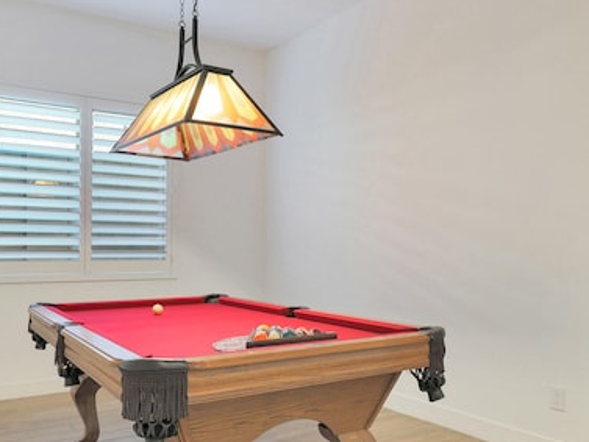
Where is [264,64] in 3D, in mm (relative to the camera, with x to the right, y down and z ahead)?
(-279, -1497, 5749)

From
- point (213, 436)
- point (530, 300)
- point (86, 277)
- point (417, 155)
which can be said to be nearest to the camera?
point (213, 436)

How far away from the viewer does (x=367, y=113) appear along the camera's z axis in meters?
4.44

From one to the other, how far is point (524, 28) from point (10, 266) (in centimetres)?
383

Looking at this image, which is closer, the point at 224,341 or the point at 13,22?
the point at 224,341

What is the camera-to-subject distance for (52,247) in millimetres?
4587

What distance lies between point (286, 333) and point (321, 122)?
121 inches

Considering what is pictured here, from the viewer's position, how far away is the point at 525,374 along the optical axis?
3.24 metres

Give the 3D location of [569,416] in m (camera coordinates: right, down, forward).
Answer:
(1.43, 1.01, 2.99)

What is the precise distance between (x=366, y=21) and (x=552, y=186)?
2062 millimetres

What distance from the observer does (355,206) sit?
4529 mm

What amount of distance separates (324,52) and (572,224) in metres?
2.66

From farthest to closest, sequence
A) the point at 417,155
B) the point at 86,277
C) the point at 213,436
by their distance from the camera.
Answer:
the point at 86,277 → the point at 417,155 → the point at 213,436

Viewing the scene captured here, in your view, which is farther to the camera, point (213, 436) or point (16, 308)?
point (16, 308)

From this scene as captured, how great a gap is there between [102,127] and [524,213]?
10.9 ft

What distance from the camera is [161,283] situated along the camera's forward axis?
5086mm

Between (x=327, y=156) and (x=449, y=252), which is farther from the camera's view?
(x=327, y=156)

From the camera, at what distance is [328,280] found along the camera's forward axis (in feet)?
15.7

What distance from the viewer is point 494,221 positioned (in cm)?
344

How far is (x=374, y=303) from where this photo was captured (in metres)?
4.31

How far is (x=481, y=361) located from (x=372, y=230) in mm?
1276

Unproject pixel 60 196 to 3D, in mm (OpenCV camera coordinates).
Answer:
(-1786, -188, 4611)

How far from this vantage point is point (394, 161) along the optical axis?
4.18 metres
